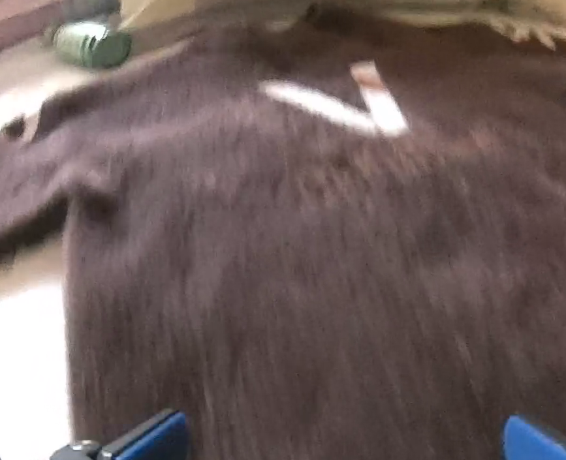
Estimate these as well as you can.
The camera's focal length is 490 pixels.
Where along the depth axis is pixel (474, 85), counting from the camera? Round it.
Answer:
approximately 14 inches
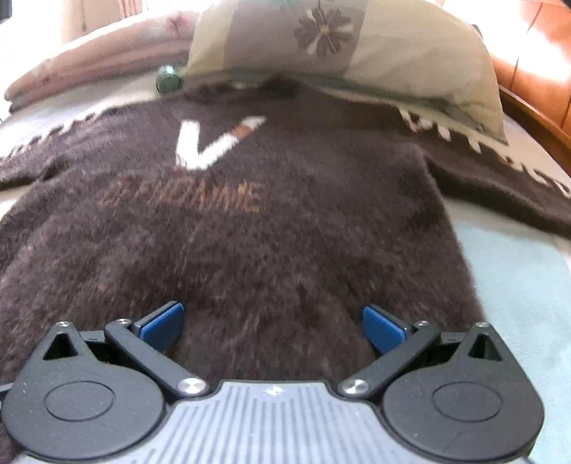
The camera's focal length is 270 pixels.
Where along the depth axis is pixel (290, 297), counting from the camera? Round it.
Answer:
approximately 6 inches
